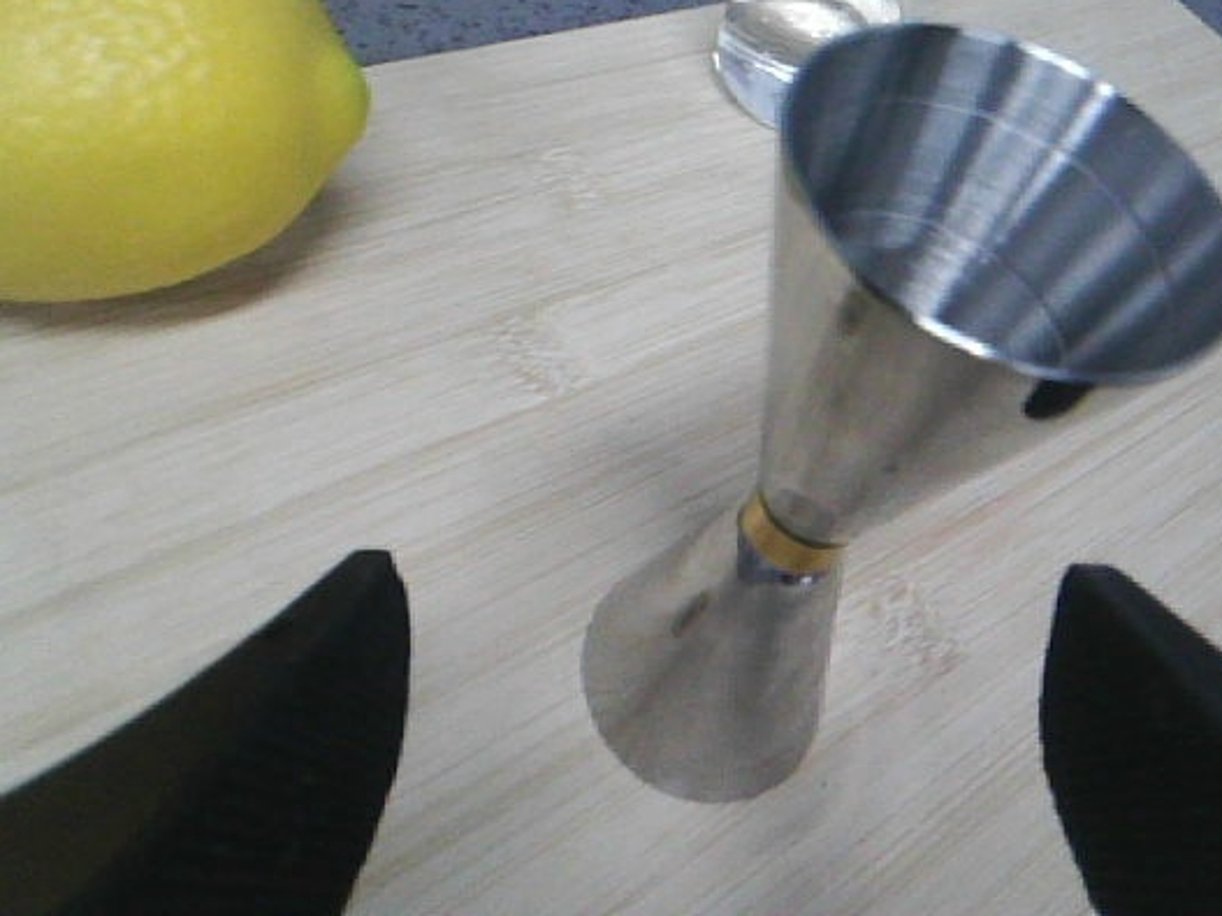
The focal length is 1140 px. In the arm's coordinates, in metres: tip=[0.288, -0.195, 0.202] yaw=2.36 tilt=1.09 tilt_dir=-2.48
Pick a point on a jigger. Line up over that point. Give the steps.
Jigger: pixel (1002, 253)
Where the gripper would land: (605, 841)
Error right in the picture ≈ 0.027 m
Error up in the picture ≈ 0.044 m
Picture right, in the arm's axes = (cos(yaw), sin(yaw)) = (cos(2.36), sin(2.36)) = (-0.710, 0.704)
Picture up, in the arm's axes = (-sin(yaw), cos(yaw)) = (-0.704, -0.710)
Move = error right × picture right + error up × picture up = 0.027 × (-0.710, 0.704) + 0.044 × (-0.704, -0.710) = (-0.050, -0.012) m
New position = tip + move = (0.288, -0.195) + (-0.050, -0.012) = (0.238, -0.207) m
Length of the move = √((-0.050)² + (-0.012)²) = 0.051 m
Lined up to begin with (within 0.02 m)? 0.051 ≥ 0.02, so no
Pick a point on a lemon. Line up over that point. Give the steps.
Lemon: pixel (184, 86)
Where the gripper would land: (605, 841)
Error right in the picture ≈ -0.078 m
Error up in the picture ≈ 0.082 m
Picture right, in the arm's axes = (cos(yaw), sin(yaw)) = (cos(2.36), sin(2.36)) = (-0.710, 0.704)
Picture up, in the arm's axes = (-sin(yaw), cos(yaw)) = (-0.704, -0.710)
Move = error right × picture right + error up × picture up = -0.078 × (-0.710, 0.704) + 0.082 × (-0.704, -0.710) = (-0.002, -0.113) m
New position = tip + move = (0.288, -0.195) + (-0.002, -0.113) = (0.286, -0.308) m
Length of the move = √((-0.002)² + (-0.113)²) = 0.113 m
Lined up to begin with (within 0.02 m)? 0.113 ≥ 0.02, so no
